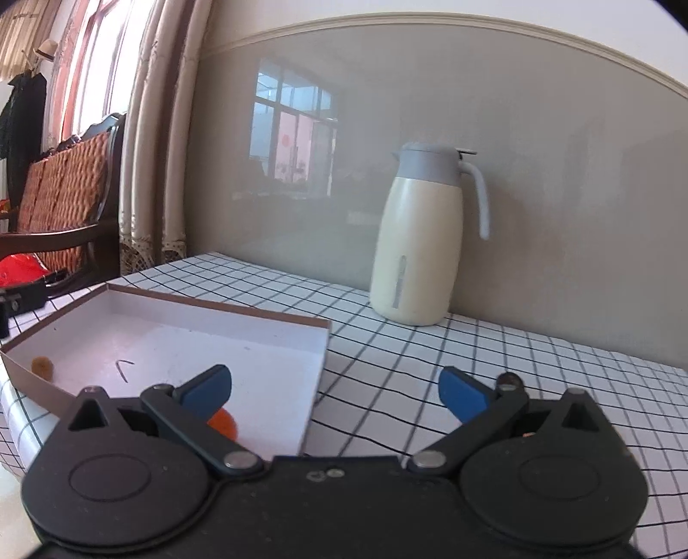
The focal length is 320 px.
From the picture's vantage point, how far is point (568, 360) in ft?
1.297

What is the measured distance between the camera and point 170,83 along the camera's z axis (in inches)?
23.17

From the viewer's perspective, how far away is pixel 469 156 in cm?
47.3

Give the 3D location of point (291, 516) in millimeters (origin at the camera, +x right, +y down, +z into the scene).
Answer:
(-7, 37, 43)

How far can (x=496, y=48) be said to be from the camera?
0.391m

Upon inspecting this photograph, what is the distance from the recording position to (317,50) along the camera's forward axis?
526 millimetres

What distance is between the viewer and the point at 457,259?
0.464m

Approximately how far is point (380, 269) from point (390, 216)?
0.272 feet

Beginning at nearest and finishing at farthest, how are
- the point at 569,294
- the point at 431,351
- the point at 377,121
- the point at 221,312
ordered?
the point at 221,312 < the point at 431,351 < the point at 569,294 < the point at 377,121

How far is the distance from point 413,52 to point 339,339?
0.523 meters

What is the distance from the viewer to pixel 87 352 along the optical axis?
291mm

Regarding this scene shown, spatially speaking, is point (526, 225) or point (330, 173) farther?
point (330, 173)

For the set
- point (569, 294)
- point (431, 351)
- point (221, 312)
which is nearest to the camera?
point (221, 312)

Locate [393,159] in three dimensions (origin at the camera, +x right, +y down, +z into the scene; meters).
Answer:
(0.103, -0.237, 0.531)

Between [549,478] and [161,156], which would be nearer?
[549,478]

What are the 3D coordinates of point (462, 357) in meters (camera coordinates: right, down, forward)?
(0.167, 0.087, 0.398)

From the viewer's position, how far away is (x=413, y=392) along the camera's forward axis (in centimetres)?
32.3

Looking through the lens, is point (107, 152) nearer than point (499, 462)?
No

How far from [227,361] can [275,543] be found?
0.320 metres

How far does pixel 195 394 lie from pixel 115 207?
898mm

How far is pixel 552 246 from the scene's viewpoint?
45.1 centimetres

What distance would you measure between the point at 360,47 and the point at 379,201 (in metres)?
0.324

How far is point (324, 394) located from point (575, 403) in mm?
262
